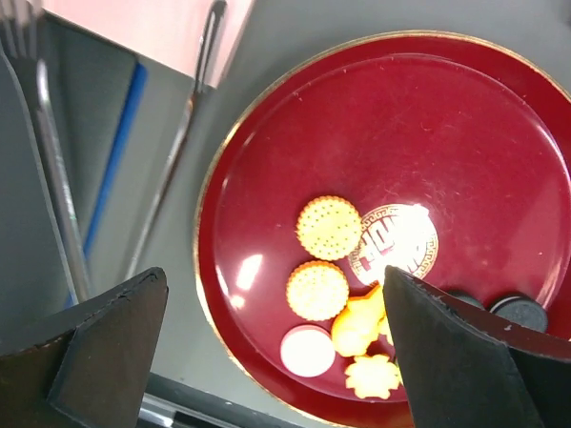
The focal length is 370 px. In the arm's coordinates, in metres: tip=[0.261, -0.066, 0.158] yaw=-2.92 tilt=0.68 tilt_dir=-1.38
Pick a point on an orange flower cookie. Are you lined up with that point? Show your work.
Orange flower cookie: pixel (317, 286)
Going straight down, the gripper lands at: (271, 216)
Error right in the image ~ 0.035 m
Error up in the image ~ -0.053 m
Image right, in the arm's axes = (cos(yaw), sin(yaw)) = (cos(-2.92), sin(-2.92)) = (-0.976, -0.220)
Image up, in the arm's axes = (-sin(yaw), cos(yaw)) = (0.220, -0.976)
Move = error right * image right + error up * image up = 0.035 * (-0.976, -0.220) + (-0.053) * (0.220, -0.976) = (-0.046, 0.044) m
Target = tip + move = (0.261, -0.066) + (-0.046, 0.044) = (0.215, -0.022) m
Length of the move = sqrt((-0.046)**2 + 0.044**2) = 0.064 m
Lined up (within 0.02 m)? 0.064 >= 0.02, so no
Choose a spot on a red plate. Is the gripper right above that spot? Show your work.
Red plate: pixel (442, 122)
Going straight down, the gripper lands at: (271, 216)
Error right in the image ~ 0.125 m
Error up in the image ~ 0.069 m
Image right, in the arm's axes = (cos(yaw), sin(yaw)) = (cos(-2.92), sin(-2.92)) = (-0.976, -0.220)
Image up, in the arm's axes = (-sin(yaw), cos(yaw)) = (0.220, -0.976)
Move = error right * image right + error up * image up = 0.125 * (-0.976, -0.220) + 0.069 * (0.220, -0.976) = (-0.107, -0.095) m
Target = tip + move = (0.261, -0.066) + (-0.107, -0.095) = (0.154, -0.161) m
Length of the move = sqrt((-0.107)**2 + (-0.095)**2) = 0.143 m
Lined up (within 0.02 m)? 0.143 >= 0.02, so no
